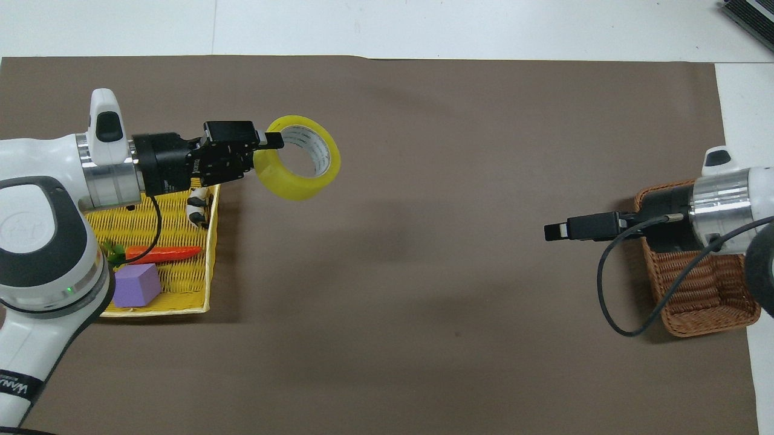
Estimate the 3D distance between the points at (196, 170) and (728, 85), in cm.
111.2
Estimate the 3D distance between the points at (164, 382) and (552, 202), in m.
0.88
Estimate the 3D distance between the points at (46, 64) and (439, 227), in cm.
95.0
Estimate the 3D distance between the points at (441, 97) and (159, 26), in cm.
66.1
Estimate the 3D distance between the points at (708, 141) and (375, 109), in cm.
73.5
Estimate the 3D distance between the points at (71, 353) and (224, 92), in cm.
61.9
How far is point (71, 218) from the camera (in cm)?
39.9
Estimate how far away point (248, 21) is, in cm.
94.1
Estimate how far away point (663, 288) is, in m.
0.82
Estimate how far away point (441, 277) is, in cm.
86.3
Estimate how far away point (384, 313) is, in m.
0.85
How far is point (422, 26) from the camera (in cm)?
94.6
